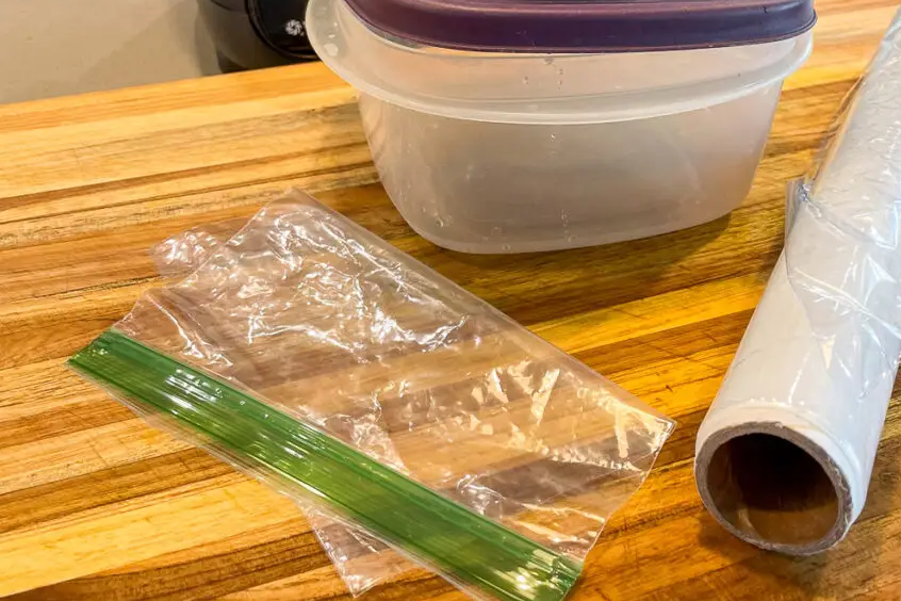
does the camera sit more than 90 centimetres from the roll of plastic wrap
Write 1 for yes and 0 for no.
0
From where this photo was taken, how far away is the zip-top plastic bag at (389, 406) in centimeters? Tell me briefly.
Roughly 51.1 centimetres from the viewpoint.
Checking: how far is the zip-top plastic bag at (389, 406) from the roll of plastic wrap at (845, 297) in centimeters? Answer in a sentence.
It comes to 14.4 centimetres.
The spot at pixel (494, 144) is how far from the camera in centimeters? Answer in a sentence.
It's 56.1 centimetres away.
Looking at this photo, is the spot at pixel (154, 246) farther from the camera than the spot at pixel (337, 548)? Write 1 for yes and 0 for no.
1
How far from the camera would you say the green zipper seal is in centimeters? Answer in a sentence.
That's 48.5 centimetres.
What's the distance from my viewpoint to the spot at pixel (500, 437) in centimeters? Tell me briefly.
Roughly 50.2 centimetres from the viewpoint.
